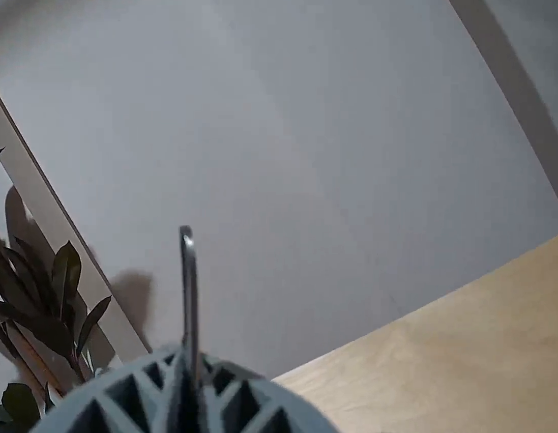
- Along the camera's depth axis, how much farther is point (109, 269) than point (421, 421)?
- Relative to point (421, 421), point (109, 269) is further back by 1.34 meters.
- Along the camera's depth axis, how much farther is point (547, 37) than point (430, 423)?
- Relative to point (430, 423), point (547, 37) is further back by 1.16 meters.
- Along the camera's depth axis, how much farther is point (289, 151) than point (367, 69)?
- Relative to point (367, 69), point (289, 151) is further back by 0.22 meters.
